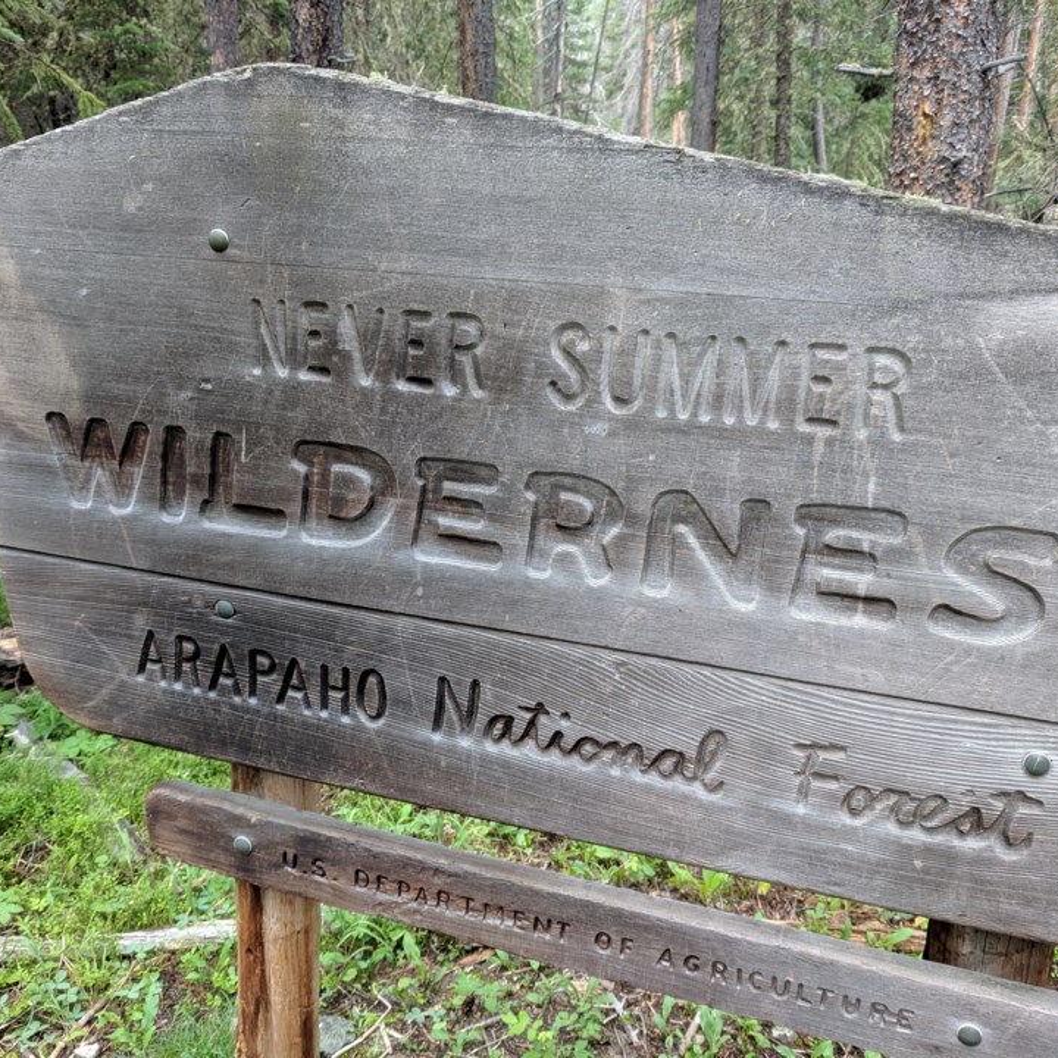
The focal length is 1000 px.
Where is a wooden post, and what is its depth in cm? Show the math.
Pixel: (989, 952)
Opposite edges: (926, 938), (1052, 967)
Apparent size = √((1052 − 926)² + (967 − 938)²) = 129 px
Real size ≈ 11.3 cm
Distance from the camera = focal length × real size / apparent size = 1000 × 11.3 / 129 = 87.6 cm
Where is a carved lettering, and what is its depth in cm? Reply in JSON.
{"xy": [663, 541], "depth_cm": 82.1}
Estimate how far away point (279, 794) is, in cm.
103.9
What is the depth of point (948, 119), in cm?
174.5
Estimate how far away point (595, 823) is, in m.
0.89
